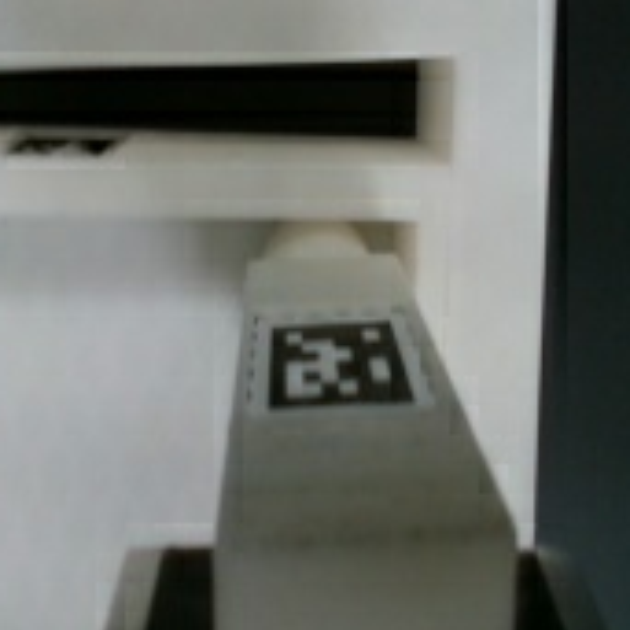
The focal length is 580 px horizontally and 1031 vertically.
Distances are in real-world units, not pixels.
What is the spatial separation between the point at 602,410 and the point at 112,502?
0.13 meters

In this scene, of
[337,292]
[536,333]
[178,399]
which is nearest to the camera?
[337,292]

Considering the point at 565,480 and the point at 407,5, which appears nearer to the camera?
the point at 407,5

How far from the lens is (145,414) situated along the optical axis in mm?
145

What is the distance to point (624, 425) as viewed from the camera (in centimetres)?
15.9

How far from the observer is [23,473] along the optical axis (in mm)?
146

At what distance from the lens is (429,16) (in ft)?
0.36

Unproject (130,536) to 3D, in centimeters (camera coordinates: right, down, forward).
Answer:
(-4.7, 3.2, 15.0)

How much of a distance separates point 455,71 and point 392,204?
1.9cm

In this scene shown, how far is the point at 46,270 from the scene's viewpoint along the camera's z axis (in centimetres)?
13.8

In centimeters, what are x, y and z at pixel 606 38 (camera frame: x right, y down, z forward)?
(7.1, -3.8, 14.2)

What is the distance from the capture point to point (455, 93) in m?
0.11

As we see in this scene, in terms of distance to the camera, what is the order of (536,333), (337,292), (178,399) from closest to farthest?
(337,292) < (536,333) < (178,399)

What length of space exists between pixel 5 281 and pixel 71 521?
37 millimetres

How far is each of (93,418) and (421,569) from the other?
106 mm

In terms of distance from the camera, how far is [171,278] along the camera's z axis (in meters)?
0.14

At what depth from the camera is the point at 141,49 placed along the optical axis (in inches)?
4.25

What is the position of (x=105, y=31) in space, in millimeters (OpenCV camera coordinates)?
(-39, -30, 107)

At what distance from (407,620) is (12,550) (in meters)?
0.12

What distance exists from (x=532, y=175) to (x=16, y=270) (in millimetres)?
117

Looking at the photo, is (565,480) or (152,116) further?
(565,480)

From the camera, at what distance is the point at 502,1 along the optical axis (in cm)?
11.2

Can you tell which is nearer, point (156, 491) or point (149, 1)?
point (149, 1)
